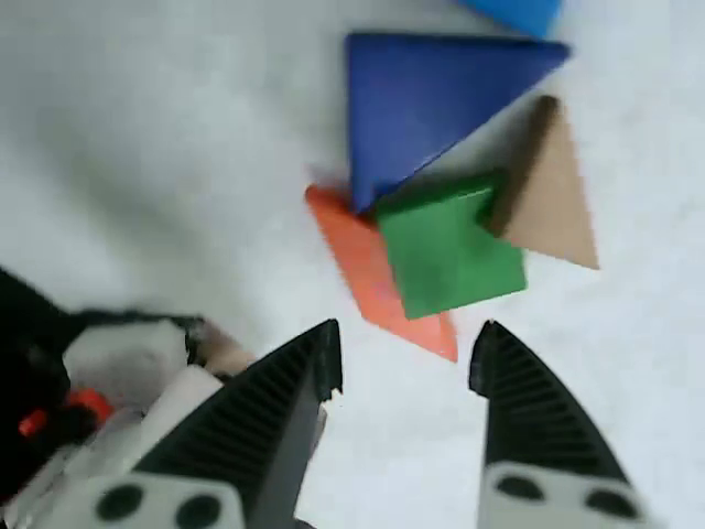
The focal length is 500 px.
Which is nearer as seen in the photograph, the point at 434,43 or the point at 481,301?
the point at 434,43

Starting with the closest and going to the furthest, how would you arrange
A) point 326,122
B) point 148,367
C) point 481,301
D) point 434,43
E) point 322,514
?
1. point 434,43
2. point 326,122
3. point 481,301
4. point 148,367
5. point 322,514

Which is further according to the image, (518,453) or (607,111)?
(607,111)

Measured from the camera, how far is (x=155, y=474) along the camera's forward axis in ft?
0.24

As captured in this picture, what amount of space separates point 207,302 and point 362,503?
0.13 metres

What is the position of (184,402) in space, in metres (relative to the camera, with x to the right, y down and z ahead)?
(-0.062, 0.048, 0.173)

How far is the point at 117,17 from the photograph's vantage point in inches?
4.92

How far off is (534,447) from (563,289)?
0.212ft

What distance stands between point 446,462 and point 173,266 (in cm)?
13.4

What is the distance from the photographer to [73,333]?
207 mm

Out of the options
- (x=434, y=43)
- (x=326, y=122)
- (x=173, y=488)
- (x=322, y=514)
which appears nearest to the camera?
(x=173, y=488)

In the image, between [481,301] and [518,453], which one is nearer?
[518,453]

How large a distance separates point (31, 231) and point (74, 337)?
0.05m

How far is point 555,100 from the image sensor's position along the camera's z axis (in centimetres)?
11.1

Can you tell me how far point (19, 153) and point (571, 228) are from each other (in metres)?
0.17

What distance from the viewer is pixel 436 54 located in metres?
0.10

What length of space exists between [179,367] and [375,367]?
7.4 centimetres

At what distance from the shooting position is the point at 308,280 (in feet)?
0.54

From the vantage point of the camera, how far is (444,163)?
129 millimetres

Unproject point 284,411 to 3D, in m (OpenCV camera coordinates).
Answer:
(-0.015, 0.027, 0.091)

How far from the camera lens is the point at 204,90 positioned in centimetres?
13.2

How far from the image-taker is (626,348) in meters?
0.15

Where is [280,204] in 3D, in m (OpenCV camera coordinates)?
(-0.025, -0.018, 0.148)
